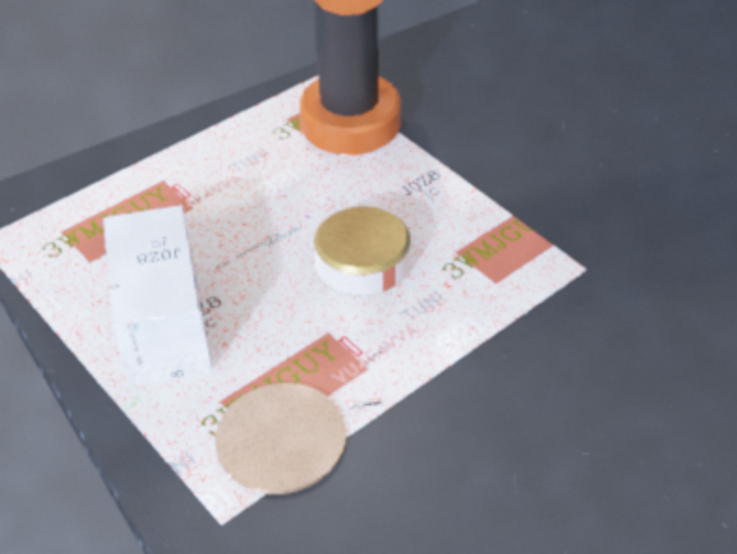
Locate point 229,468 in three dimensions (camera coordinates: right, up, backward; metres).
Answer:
(-0.103, -0.143, -0.780)

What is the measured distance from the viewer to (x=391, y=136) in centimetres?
103.8

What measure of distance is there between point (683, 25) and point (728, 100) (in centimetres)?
14.4

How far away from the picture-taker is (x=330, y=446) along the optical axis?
79.2 centimetres

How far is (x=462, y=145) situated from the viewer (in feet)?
3.427

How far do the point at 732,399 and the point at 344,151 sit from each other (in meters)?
0.437

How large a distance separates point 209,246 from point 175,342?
155mm

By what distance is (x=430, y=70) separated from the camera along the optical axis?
113.4 centimetres

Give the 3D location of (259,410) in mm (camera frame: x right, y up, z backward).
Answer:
(-85, -104, -817)

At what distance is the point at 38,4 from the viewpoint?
7.711 feet

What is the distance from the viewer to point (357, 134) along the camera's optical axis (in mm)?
1011

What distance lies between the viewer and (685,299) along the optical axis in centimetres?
89.4

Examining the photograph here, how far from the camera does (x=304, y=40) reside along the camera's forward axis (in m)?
2.242

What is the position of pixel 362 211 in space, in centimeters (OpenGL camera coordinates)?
(-0.5, 5.8, -92.7)

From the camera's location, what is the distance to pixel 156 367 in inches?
32.71
